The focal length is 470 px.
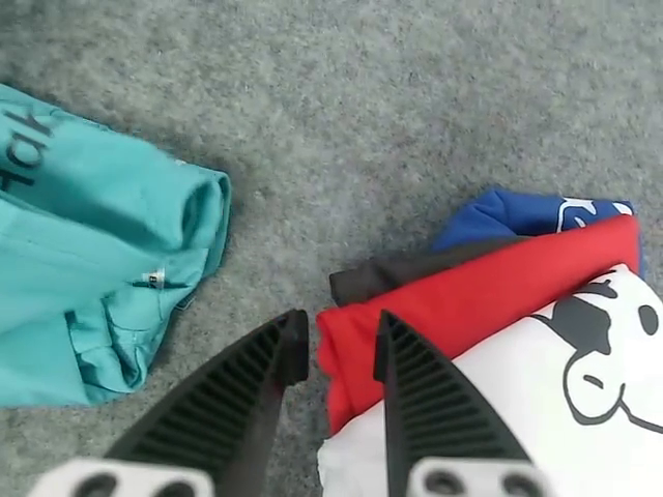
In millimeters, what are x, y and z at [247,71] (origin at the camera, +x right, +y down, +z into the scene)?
(-38, -82, 223)

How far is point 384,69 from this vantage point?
236 millimetres

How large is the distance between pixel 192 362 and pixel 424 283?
0.358 feet

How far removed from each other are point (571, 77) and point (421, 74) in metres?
0.088

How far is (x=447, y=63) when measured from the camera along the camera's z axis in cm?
24.3

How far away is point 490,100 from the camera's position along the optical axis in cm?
24.7

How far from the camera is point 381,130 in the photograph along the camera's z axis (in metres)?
0.233

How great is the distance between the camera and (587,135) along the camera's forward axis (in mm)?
259

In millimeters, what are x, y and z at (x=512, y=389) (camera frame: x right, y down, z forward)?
(61, 48, 156)

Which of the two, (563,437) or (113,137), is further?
(113,137)

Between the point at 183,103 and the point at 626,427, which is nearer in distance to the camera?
the point at 626,427

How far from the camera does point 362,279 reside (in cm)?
19.8

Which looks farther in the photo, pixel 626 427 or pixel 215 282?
pixel 215 282

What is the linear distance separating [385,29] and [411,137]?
56 millimetres

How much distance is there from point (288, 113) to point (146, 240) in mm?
89

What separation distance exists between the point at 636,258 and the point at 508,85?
4.35 inches

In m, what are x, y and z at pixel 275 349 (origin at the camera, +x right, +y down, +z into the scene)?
(-0.013, 0.026, 0.115)

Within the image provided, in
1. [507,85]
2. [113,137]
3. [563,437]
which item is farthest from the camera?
[507,85]

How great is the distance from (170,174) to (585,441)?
182 mm

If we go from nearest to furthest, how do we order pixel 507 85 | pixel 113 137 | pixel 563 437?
pixel 563 437
pixel 113 137
pixel 507 85

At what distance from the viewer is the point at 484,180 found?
243 millimetres

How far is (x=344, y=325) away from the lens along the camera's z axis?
173 millimetres

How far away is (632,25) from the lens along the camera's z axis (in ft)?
0.891
